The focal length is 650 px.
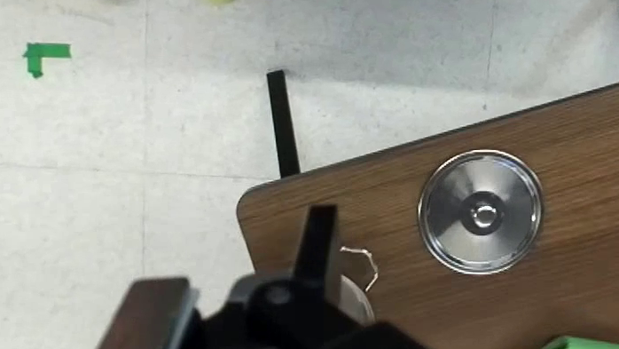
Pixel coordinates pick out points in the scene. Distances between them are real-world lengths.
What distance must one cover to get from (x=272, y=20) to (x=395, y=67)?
23.2 centimetres

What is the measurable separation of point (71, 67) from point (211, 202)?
1.102 feet

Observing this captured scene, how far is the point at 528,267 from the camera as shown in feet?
1.617

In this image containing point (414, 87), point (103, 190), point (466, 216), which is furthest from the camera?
point (103, 190)

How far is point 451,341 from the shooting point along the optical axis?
508mm

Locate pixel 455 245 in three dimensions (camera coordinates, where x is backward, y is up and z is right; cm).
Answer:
(-48.9, -5.5, 11.2)

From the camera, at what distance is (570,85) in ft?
3.805

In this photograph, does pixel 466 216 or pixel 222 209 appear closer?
pixel 466 216

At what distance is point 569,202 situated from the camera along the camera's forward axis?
1.578 ft

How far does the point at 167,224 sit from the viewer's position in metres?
1.260

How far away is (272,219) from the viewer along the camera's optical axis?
50.1cm

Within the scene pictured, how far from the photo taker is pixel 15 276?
4.260 feet

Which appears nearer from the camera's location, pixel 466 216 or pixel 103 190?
pixel 466 216

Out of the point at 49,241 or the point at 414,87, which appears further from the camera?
the point at 49,241

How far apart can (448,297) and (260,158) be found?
758 millimetres

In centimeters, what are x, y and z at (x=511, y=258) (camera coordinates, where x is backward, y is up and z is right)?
(-48.8, -6.6, 15.6)

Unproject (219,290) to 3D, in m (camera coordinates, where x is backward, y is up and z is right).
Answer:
(-1.284, -0.220, -0.166)

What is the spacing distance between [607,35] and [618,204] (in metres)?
0.781

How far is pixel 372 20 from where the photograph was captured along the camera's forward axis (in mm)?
1155

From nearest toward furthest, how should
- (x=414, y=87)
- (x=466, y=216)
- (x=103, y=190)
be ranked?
1. (x=466, y=216)
2. (x=414, y=87)
3. (x=103, y=190)

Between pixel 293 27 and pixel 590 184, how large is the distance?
0.778 meters

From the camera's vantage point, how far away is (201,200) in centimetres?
124.6

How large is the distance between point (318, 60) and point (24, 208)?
1.947ft
